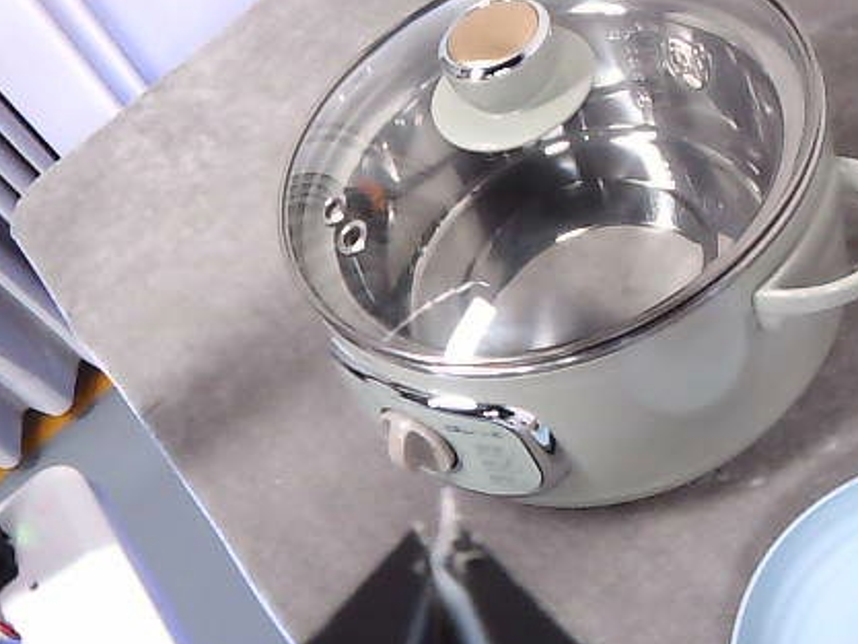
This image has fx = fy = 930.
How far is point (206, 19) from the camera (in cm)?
136.3
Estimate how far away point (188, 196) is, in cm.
71.1
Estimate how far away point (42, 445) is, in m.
1.72
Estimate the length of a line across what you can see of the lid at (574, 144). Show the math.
Actual span ≈ 23.1 cm
Edge pixels: (310, 294), (790, 23)
Apparent span = sqrt((790 - 310)^2 + (294 - 23)^2) = 551 px
